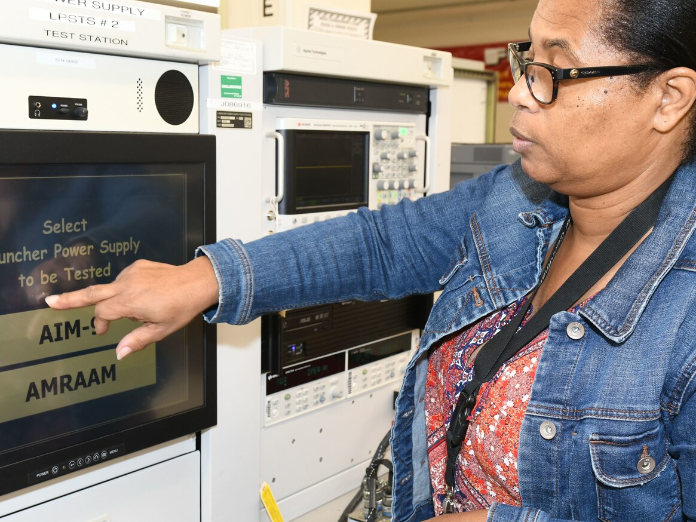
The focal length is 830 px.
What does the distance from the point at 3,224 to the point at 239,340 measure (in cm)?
50

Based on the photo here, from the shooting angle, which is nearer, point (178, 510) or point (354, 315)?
point (178, 510)

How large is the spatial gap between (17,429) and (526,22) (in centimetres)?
1125

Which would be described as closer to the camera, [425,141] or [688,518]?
[688,518]

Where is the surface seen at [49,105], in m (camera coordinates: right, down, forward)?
(-0.41, -0.21, 1.12)

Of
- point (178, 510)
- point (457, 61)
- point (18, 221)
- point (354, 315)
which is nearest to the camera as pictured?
point (18, 221)

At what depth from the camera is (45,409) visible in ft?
3.83

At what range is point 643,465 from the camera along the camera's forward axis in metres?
0.92

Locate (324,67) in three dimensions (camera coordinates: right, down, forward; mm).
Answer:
(-46, -364, 1589)

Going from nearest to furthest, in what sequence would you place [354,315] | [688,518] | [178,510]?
[688,518] < [178,510] < [354,315]

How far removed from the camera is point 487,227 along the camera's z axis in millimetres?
1214

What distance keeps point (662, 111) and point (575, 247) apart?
231mm

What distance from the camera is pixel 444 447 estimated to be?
3.95ft

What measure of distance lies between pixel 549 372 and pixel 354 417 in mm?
943

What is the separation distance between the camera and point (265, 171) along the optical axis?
1.55 metres

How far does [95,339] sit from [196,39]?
1.61 feet

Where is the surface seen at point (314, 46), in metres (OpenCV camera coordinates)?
(-0.06, -0.40, 1.56)

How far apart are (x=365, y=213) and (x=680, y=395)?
1.90ft

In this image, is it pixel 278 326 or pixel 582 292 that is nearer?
pixel 582 292

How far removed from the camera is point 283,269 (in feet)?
3.96

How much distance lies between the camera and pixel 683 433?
0.89 m

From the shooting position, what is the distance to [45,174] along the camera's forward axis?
113 cm

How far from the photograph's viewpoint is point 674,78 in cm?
94
